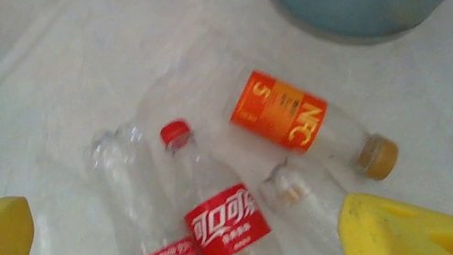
width check, the red label near (229, 222) vs 3.7 cm: is it wider
Return a boolean.

True

Depth reading at the red label near (229, 222)? In cm, please. A rough figure will do. Number only.

28

